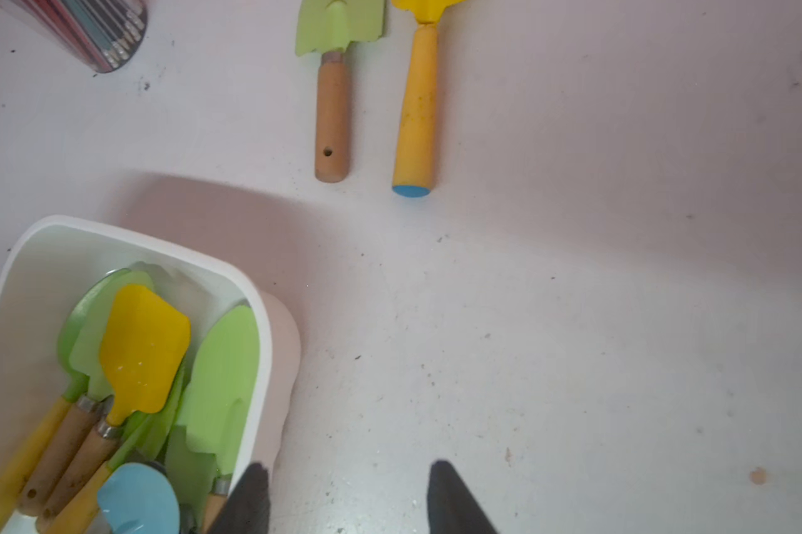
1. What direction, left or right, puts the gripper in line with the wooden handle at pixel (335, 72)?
left
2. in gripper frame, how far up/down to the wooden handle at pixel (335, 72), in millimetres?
58mm up
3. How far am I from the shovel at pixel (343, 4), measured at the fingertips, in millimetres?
319mm
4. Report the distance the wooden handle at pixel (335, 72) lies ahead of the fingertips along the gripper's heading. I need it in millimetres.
261mm
